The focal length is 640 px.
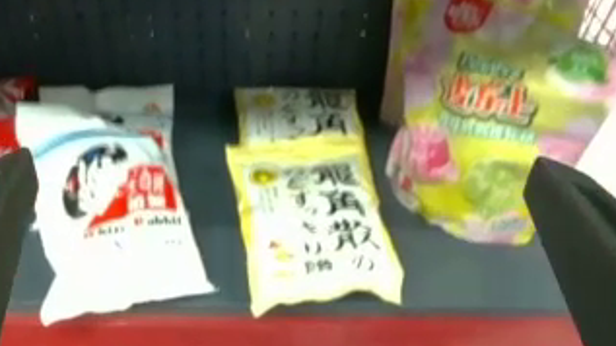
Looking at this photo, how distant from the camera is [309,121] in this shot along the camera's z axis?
0.628m

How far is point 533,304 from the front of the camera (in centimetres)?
52.4

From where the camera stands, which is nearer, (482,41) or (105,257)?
(105,257)

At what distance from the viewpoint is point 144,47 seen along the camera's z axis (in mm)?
628

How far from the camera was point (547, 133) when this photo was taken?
498 mm

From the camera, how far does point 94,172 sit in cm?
50.2

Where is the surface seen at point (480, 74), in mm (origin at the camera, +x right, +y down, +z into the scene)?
(128, -72, 503)

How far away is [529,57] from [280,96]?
24.6cm

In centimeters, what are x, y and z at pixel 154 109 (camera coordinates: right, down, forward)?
(-15.5, -6.2, 63.9)

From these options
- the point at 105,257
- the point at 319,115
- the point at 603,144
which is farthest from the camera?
the point at 319,115

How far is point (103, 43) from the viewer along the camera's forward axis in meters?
0.621

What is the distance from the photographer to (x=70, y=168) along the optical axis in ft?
1.646

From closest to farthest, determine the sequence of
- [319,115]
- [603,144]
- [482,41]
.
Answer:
[482,41] → [603,144] → [319,115]

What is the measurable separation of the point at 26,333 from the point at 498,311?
363 millimetres

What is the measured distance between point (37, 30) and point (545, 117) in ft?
1.498

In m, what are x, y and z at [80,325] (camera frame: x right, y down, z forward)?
(-0.169, 0.114, 0.458)

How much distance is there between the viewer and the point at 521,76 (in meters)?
0.492

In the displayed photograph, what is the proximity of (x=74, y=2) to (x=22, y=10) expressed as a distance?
2.02 inches

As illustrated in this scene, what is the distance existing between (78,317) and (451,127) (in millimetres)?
324

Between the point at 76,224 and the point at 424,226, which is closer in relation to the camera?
the point at 76,224

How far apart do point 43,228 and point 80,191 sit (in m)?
0.042

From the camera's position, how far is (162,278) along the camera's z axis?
0.471 meters

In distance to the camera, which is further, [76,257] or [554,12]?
[554,12]
